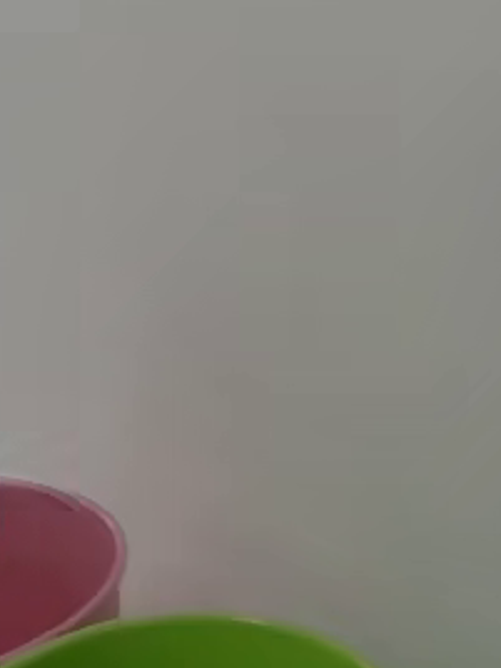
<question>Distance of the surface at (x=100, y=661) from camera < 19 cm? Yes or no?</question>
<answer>no</answer>
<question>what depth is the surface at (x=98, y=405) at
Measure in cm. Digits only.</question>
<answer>58.7</answer>
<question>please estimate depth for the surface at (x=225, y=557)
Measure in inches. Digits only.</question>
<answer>21.6</answer>
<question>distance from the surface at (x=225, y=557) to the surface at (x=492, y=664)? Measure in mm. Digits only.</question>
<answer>159</answer>
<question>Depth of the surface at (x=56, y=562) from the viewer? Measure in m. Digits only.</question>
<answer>0.514</answer>
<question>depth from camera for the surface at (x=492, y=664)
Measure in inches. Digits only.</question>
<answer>17.7</answer>
